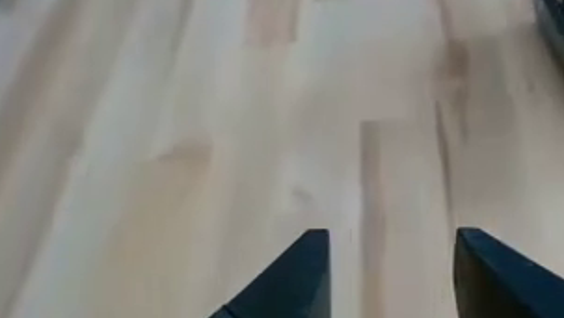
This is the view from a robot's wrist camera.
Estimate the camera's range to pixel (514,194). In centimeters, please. 29.3 cm.
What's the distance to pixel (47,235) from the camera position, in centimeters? 35.2 cm.
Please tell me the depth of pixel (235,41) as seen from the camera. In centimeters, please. 43.1 cm.
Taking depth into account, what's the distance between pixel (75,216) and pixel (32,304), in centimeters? 5.4 cm.
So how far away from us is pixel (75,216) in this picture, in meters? 0.356 m.
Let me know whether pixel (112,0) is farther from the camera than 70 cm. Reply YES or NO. NO.
